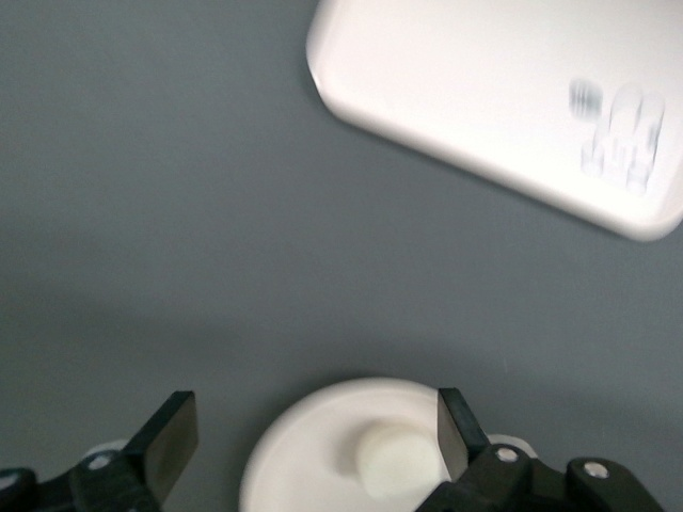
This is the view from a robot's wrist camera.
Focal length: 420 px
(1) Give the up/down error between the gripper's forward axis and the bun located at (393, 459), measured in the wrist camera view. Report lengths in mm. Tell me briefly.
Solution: About 105 millimetres down.
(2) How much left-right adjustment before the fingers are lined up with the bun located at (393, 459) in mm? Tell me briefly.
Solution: It's 47 millimetres to the right.
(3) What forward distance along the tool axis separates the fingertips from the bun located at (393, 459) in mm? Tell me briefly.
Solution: 146 millimetres more.
